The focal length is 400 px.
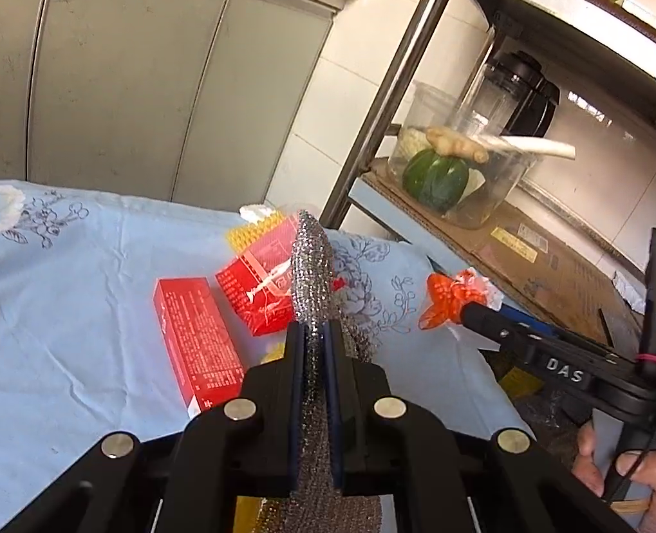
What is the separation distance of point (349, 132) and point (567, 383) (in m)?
0.983

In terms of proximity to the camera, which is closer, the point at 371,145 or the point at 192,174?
the point at 371,145

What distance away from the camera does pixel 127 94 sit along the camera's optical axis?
682mm

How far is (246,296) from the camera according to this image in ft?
1.063

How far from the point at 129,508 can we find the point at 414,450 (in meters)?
0.055

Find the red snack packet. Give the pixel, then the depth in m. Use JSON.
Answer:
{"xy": [257, 286], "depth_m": 0.322}

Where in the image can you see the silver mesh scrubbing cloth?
[312, 267]

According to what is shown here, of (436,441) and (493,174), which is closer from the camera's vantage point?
(436,441)

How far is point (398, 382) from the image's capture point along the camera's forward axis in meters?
0.343

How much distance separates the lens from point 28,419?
179mm

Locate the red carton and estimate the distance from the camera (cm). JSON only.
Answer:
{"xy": [199, 351], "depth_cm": 25.7}

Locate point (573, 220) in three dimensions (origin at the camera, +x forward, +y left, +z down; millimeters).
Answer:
(751, -542, -90)

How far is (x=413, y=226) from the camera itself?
567 millimetres

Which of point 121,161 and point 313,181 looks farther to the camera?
point 313,181

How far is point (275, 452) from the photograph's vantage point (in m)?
0.074

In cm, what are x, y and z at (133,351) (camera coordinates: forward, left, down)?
(25.8, 13.9, 6.3)

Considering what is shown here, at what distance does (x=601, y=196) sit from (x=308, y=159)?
0.819 meters

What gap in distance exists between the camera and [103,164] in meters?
0.744

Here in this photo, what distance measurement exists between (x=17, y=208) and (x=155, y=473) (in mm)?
332

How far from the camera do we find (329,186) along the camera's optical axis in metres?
1.147
